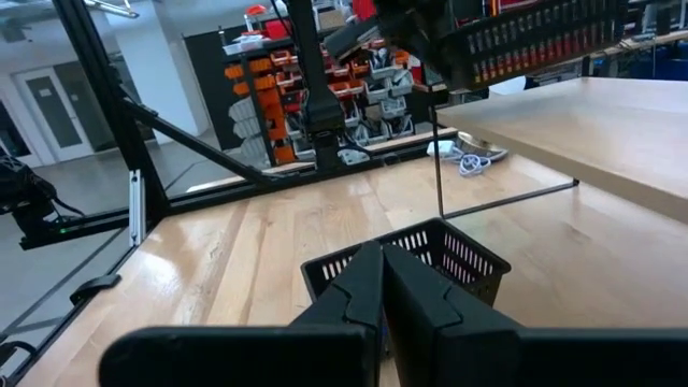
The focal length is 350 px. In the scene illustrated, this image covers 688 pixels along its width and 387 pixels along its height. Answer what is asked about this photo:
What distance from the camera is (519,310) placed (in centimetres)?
30.4

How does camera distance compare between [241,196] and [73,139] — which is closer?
[241,196]

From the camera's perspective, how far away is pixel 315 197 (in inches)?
25.37

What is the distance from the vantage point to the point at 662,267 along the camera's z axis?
0.32m

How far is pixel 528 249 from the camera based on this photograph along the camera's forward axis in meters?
0.38

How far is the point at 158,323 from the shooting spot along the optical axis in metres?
0.39

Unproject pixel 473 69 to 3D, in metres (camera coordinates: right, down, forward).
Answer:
(0.111, -0.110, 0.302)

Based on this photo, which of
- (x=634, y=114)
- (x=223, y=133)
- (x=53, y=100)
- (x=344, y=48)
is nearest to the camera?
(x=634, y=114)

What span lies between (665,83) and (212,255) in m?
0.57

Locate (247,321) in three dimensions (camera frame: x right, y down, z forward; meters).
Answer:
(-0.102, 0.132, 0.361)

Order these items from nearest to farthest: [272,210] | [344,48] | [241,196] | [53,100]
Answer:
1. [344,48]
2. [272,210]
3. [241,196]
4. [53,100]

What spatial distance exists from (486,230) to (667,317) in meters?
0.19

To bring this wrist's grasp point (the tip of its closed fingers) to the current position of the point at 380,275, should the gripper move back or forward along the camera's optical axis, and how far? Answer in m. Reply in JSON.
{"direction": "back", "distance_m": 0.029}

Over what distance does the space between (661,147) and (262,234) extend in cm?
47.5

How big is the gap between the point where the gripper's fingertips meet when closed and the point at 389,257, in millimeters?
18

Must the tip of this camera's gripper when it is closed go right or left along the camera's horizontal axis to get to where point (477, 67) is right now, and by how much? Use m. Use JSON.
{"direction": "right", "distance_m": 0.104}

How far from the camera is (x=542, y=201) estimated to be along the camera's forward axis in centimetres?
46.5

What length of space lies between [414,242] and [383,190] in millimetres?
247

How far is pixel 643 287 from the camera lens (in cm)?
29.9

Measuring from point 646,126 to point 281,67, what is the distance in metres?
2.39

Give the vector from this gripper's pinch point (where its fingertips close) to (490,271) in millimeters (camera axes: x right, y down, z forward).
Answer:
(110, 45, 180)

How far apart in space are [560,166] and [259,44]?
97.47 inches

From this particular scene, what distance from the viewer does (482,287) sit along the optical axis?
0.27 metres

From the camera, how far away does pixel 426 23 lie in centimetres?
33.7

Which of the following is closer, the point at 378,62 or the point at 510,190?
the point at 510,190

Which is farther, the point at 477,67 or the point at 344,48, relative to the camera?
the point at 344,48

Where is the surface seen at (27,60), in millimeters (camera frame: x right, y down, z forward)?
(-3427, -1448, 3709)
